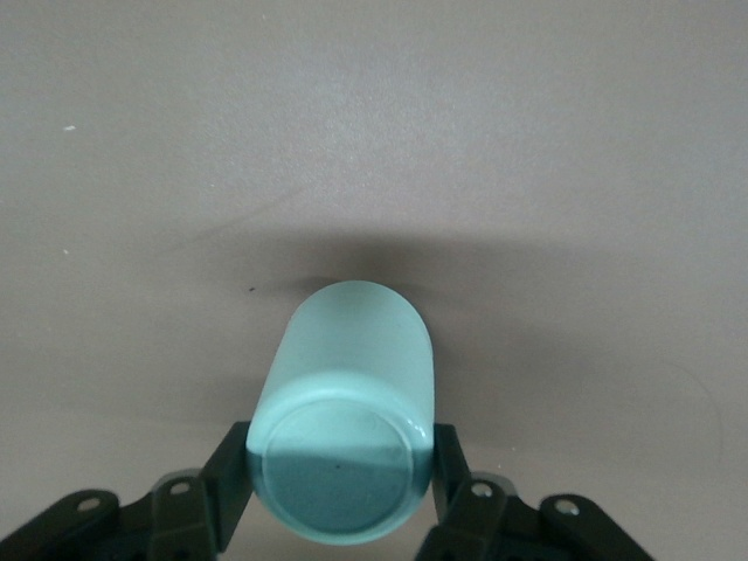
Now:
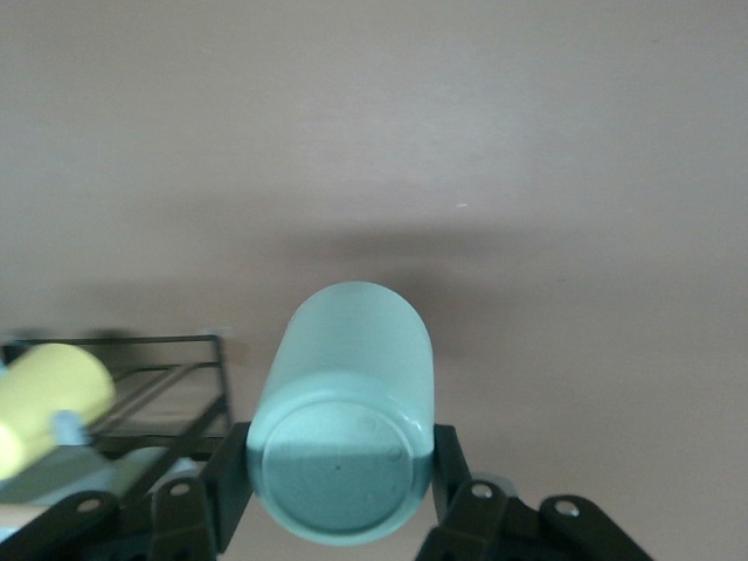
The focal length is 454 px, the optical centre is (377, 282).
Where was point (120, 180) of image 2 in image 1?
out of view
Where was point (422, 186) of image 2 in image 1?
out of view
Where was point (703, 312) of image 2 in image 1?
[479, 383]
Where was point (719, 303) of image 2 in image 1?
[507, 370]
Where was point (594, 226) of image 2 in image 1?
[294, 204]
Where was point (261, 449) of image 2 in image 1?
moved
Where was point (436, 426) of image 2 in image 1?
on the gripper
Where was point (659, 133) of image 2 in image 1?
[413, 43]
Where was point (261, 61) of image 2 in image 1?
out of view
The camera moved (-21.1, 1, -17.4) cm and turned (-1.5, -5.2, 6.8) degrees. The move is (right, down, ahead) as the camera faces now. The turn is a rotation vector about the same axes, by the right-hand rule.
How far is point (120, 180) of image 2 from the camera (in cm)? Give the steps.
Match in image 1: out of view, so can't triangulate
Estimated depth ≈ 41.5 cm
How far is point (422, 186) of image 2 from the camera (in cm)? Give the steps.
Match in image 1: out of view, so can't triangulate
Estimated depth ≈ 39.3 cm
